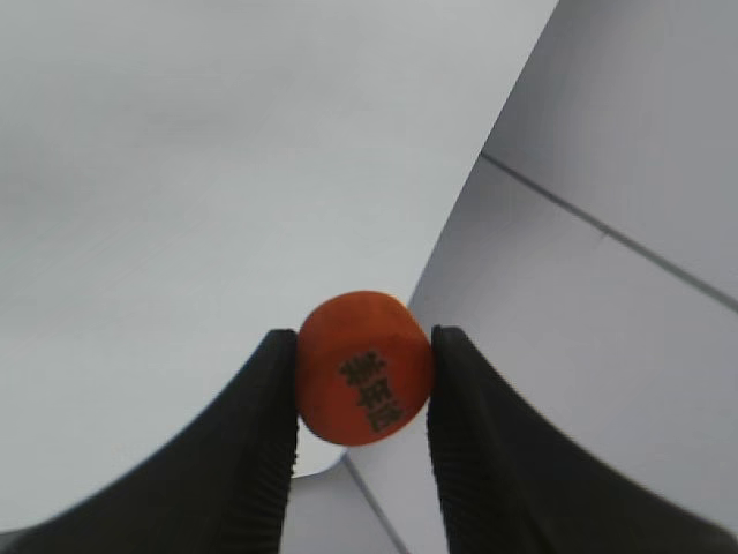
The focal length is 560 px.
[request] Find the depth of the spot at (531,217). Round it.
[reply] 59 cm
[request] How much further from the lens than the spot at (241,503) is the spot at (343,419)? Round it.
[reply] 4 cm
[request] Quick sanity check: the spot at (720,394) more than 30 cm out from the camera?
[reply] Yes
